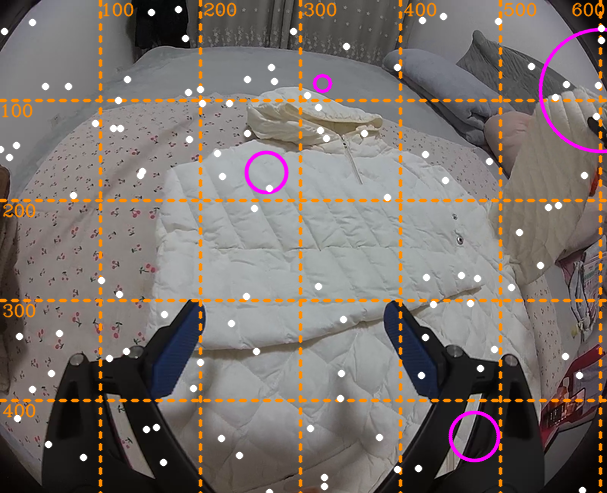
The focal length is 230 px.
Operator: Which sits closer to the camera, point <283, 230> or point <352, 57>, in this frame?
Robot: The nearer one is point <283, 230>.
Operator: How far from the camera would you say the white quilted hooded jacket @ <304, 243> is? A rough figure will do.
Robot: The white quilted hooded jacket @ <304, 243> sits about 216 mm away.
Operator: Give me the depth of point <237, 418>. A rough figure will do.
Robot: Maybe 140 mm.
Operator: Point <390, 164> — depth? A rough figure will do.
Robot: I'd estimate 349 mm.
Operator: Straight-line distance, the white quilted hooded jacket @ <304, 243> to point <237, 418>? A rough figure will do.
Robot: About 164 mm apart.
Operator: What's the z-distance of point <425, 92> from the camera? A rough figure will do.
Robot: It's about 745 mm away.
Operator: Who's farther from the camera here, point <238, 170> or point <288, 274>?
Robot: Point <238, 170> is deeper.
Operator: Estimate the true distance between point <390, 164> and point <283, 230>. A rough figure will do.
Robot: Best guess: 243 mm.
